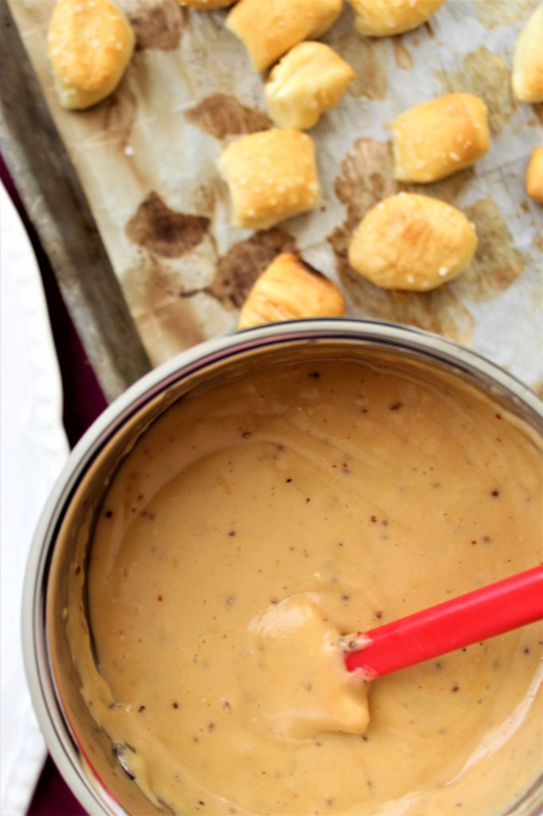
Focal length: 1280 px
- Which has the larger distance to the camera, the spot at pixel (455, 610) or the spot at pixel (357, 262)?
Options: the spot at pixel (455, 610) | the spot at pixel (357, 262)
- the spot at pixel (357, 262)
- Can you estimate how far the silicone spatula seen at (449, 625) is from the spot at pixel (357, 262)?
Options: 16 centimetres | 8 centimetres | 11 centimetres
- 16 centimetres
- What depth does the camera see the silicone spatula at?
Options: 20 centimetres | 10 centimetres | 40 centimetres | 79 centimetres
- 40 centimetres
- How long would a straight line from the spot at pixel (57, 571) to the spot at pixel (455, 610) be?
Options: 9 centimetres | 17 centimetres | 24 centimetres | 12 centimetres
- 12 centimetres
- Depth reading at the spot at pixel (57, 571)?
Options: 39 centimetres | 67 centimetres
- 39 centimetres
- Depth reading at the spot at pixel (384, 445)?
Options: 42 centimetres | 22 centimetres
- 42 centimetres
